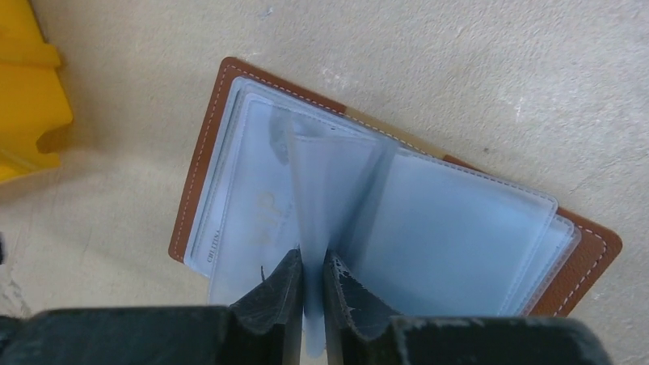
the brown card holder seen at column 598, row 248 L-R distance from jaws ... 4 inches to the right.
